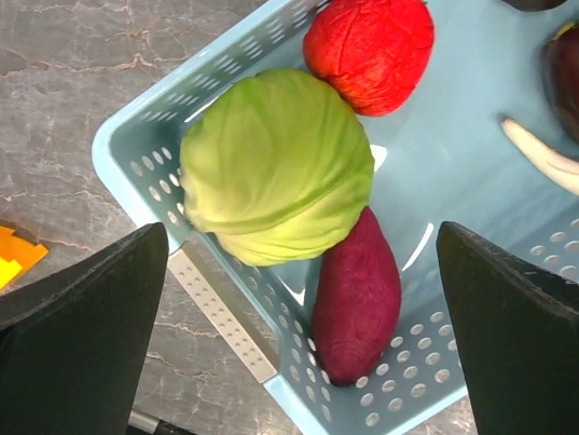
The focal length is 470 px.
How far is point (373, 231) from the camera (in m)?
0.273
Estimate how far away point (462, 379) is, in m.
0.236
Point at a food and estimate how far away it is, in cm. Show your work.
Position in the image: (369, 40)
Opposite edges: (330, 2), (418, 82)
Apparent span = √((418 - 330)² + (82 - 2)²) = 119 px
Physical span ≈ 5.9 cm
Distance from the camera = focal length × physical span / apparent span = 470 × 5.9 / 119 = 23.3 cm
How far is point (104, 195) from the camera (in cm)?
29.3
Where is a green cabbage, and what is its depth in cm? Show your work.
Position in the image: (276, 160)
Opposite edges: (211, 105), (343, 237)
Apparent span = √((343 - 211)² + (237 - 105)²) = 187 px
Physical span ≈ 8.8 cm
Distance from the camera = focal length × physical span / apparent span = 470 × 8.8 / 187 = 22.1 cm
